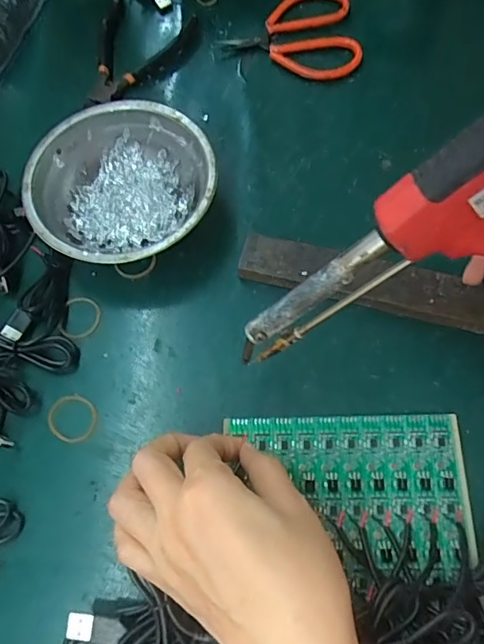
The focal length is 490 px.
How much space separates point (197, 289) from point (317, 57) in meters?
0.222

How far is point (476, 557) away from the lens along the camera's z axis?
0.892ft

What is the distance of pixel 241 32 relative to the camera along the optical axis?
41.2cm

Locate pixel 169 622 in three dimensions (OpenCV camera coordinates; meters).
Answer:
(-0.036, 0.149, 0.242)

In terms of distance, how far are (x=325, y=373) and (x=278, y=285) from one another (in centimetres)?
6.7

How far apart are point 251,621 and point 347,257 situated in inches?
6.27

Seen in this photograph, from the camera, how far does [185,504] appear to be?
0.712 feet

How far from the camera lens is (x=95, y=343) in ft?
1.080

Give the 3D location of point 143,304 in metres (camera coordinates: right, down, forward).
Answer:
(-0.068, -0.012, 0.338)

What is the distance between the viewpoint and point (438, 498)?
0.935 feet

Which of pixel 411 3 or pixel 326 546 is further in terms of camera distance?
pixel 411 3

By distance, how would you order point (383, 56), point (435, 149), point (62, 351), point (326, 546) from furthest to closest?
point (383, 56)
point (435, 149)
point (62, 351)
point (326, 546)

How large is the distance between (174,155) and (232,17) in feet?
0.519

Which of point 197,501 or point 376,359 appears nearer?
point 197,501

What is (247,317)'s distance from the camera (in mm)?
332

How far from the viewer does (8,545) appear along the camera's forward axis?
0.286 m

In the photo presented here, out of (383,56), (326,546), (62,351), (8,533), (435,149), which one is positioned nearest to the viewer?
(326,546)

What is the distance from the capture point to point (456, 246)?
20.9 centimetres

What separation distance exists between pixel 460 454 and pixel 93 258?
25.4cm

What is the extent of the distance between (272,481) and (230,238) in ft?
0.590

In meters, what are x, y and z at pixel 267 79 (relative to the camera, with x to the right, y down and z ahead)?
(0.020, -0.197, 0.397)

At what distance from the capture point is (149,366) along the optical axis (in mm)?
323

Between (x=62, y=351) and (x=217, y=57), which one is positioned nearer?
(x=62, y=351)
